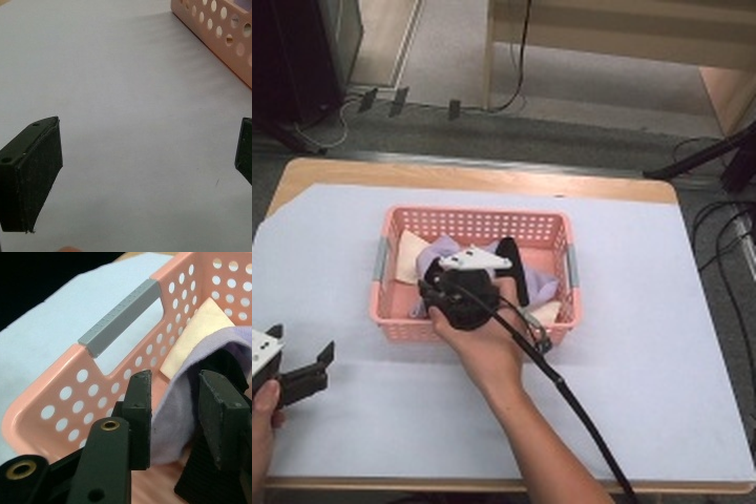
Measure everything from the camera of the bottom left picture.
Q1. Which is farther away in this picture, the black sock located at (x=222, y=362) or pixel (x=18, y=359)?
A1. pixel (x=18, y=359)

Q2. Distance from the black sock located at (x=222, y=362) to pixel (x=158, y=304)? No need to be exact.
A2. 17 cm

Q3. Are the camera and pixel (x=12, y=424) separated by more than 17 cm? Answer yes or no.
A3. no

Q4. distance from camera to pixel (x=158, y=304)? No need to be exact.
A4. 29 cm

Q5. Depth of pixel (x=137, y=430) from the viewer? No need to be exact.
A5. 8 cm

